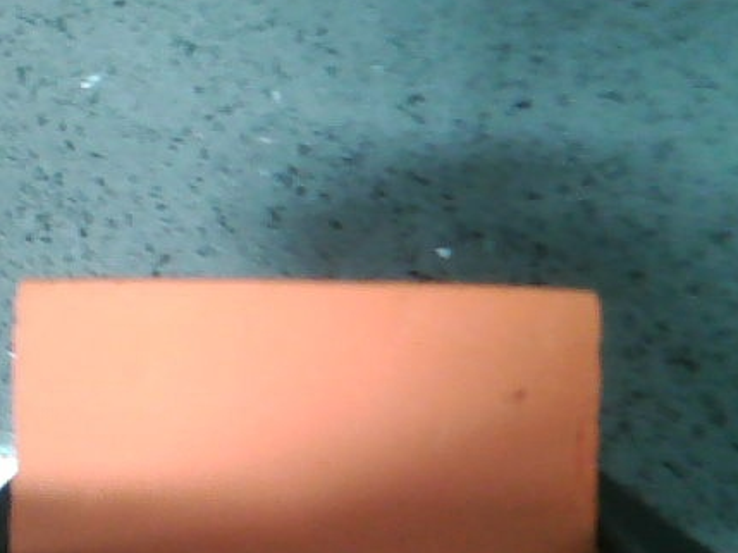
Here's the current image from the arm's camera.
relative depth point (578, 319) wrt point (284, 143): -10.5 centimetres
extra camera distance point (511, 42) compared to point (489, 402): 10.7 centimetres
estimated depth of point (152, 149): 19.4 centimetres
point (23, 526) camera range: 8.2 centimetres
